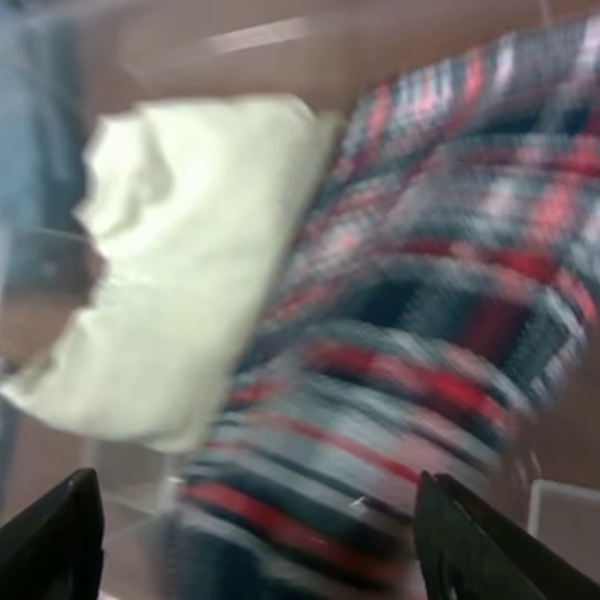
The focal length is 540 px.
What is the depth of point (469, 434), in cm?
14.0
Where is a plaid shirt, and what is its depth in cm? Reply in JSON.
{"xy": [404, 410], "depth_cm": 14.4}
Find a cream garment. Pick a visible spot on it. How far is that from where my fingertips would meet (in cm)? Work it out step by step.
Where the fingertips would meet: at (270, 496), depth ≈ 9.5 cm
Cream garment: at (207, 165), depth ≈ 26.1 cm
Ahead = object depth - fingertip depth = 26.1 - 9.5 = 16.6 cm
Right of the fingertips ≈ -3.1 cm
Down from the fingertips ≈ -9.9 cm
Distance = sqrt(ahead^2 + right^2 + down^2) = sqrt(16.6^2 + (-3.1)^2 + (-9.9)^2) = 19.6 cm
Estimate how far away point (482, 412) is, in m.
0.140
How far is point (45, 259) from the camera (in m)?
0.337
